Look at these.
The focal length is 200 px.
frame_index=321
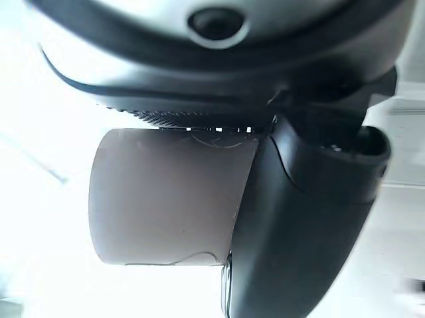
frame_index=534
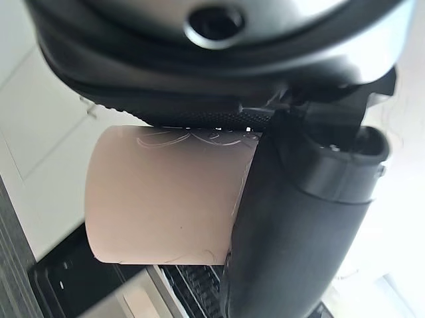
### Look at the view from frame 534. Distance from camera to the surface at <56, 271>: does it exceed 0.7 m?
No.

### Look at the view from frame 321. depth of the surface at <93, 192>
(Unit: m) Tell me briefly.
Maybe 0.088 m.

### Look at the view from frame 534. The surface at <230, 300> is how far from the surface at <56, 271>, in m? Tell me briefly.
Straight line: 0.398 m.

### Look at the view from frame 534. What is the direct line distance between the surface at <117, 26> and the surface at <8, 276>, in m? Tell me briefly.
Just about 0.940 m.

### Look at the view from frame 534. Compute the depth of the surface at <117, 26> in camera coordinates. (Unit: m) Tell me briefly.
Close to 0.044 m.

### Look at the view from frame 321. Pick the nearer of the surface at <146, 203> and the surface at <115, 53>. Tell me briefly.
The surface at <115, 53> is in front.

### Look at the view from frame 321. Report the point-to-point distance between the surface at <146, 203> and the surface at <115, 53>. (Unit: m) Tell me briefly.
That's roughly 0.059 m.

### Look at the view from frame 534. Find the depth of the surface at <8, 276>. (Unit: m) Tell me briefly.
That's 0.609 m.

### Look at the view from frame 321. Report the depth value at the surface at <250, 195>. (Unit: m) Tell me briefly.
I'd estimate 0.074 m.

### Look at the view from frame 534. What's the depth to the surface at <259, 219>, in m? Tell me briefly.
It's about 0.070 m away.

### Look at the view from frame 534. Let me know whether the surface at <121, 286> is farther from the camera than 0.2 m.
Yes.

